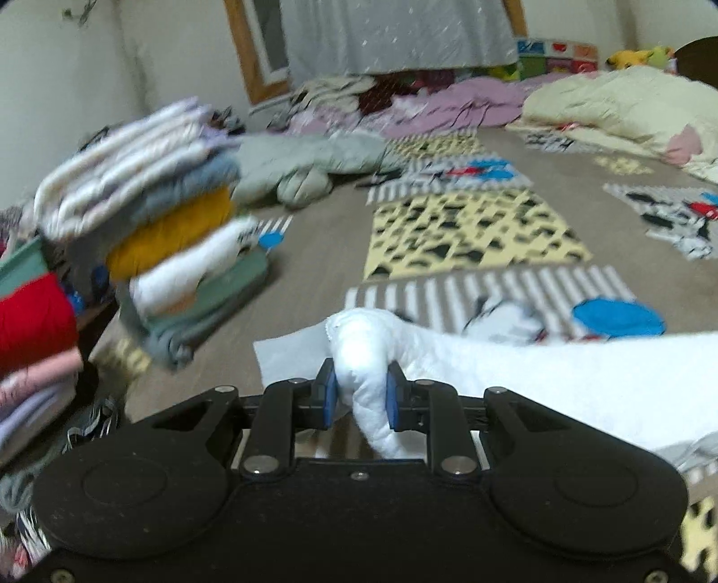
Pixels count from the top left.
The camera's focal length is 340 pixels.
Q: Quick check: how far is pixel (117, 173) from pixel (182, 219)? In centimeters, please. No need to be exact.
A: 9 cm
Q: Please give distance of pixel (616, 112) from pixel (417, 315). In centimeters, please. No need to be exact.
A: 94 cm
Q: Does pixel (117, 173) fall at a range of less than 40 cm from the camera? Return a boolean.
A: true
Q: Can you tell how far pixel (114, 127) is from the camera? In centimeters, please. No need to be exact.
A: 130 cm
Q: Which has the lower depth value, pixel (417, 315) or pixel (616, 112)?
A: pixel (417, 315)
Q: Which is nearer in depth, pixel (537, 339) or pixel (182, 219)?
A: pixel (537, 339)
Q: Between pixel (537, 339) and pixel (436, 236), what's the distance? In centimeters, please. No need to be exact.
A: 23 cm
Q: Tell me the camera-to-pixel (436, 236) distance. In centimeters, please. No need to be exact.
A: 47 cm
